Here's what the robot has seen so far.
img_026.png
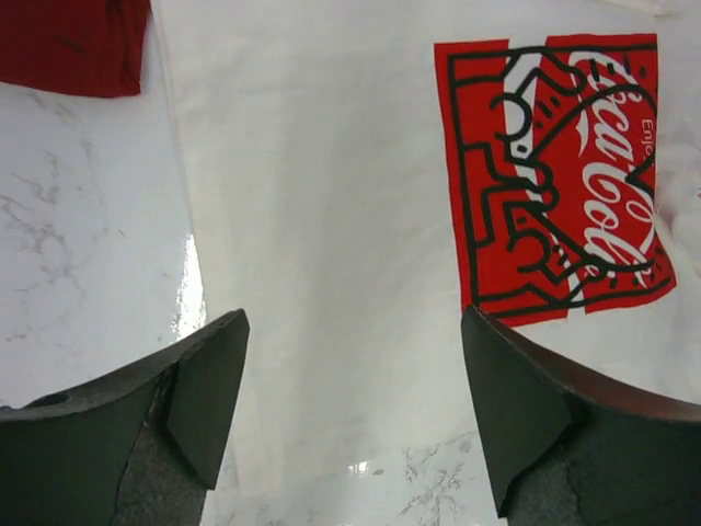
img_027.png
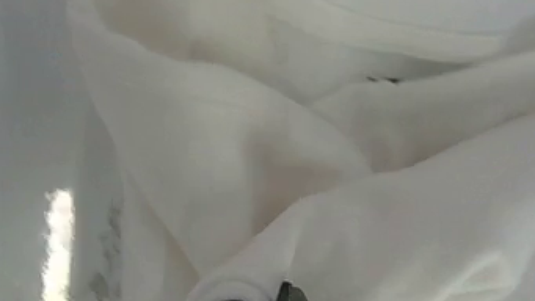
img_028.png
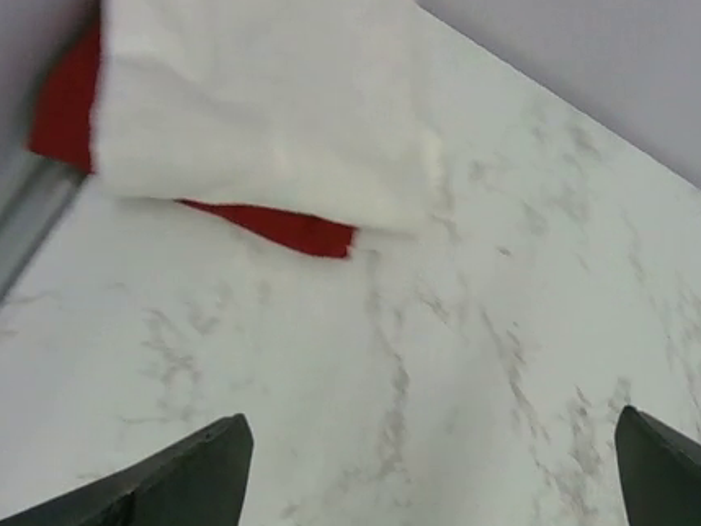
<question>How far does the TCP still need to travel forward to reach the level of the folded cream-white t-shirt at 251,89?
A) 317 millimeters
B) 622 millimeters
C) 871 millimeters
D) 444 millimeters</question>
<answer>A</answer>
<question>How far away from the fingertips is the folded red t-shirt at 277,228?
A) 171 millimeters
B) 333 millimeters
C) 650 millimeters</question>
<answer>B</answer>
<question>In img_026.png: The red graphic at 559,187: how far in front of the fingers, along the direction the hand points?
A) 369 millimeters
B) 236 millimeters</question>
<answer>B</answer>
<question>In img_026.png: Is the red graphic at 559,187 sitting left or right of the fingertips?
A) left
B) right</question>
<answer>B</answer>
